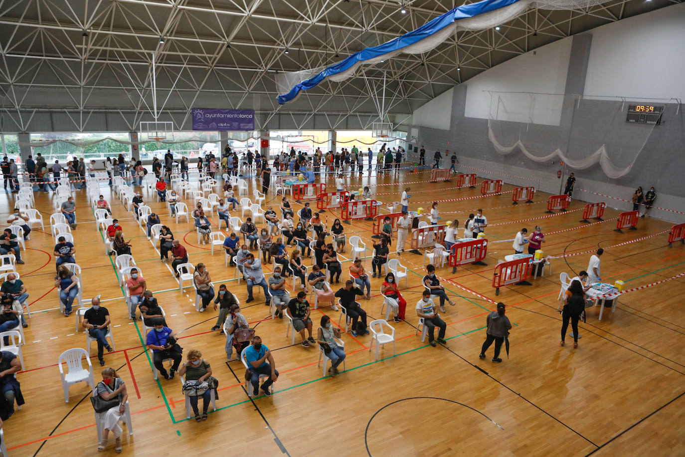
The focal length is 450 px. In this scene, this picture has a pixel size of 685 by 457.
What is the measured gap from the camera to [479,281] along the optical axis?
13.0m

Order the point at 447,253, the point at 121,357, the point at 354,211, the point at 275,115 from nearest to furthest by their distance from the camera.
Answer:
the point at 121,357 < the point at 447,253 < the point at 354,211 < the point at 275,115

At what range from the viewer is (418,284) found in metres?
12.7

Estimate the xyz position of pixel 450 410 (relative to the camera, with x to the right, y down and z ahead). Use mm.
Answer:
(1804, 3045, 7492)

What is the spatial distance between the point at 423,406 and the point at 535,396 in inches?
82.4

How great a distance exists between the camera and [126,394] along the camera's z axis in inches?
256

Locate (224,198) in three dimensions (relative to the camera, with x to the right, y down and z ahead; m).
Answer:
(-5.54, -1.39, 21.08)

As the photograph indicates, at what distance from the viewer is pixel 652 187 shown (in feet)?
68.1

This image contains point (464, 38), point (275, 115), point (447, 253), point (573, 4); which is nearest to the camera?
point (573, 4)

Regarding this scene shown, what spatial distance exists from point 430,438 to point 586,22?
2361 cm

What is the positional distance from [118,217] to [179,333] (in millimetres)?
10770

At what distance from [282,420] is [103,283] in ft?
24.3

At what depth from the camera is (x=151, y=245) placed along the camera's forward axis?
14945mm

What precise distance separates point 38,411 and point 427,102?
109ft

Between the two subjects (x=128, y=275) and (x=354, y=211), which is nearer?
(x=128, y=275)

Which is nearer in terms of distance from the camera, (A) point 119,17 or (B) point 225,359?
(B) point 225,359

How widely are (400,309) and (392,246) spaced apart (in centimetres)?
561

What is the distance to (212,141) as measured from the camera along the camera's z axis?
30344mm

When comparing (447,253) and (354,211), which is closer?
(447,253)

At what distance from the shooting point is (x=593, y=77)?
907 inches

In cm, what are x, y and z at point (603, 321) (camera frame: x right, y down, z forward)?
(636, 225, 1093)

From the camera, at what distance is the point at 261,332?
9.74 meters

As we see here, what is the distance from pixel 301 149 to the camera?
119 ft
